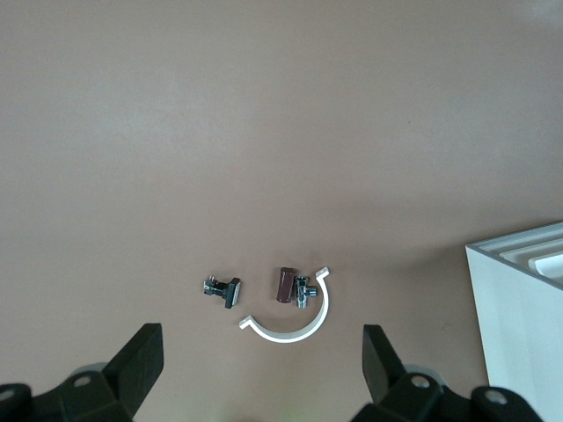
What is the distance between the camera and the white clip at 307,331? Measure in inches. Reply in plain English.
The scene depth at the white clip at 307,331 is 25.7 inches.
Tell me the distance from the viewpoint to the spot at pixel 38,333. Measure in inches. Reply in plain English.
From where the picture was taken, the spot at pixel 38,333 is about 25.9 inches away.
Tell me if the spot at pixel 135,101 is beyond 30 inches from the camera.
Nope
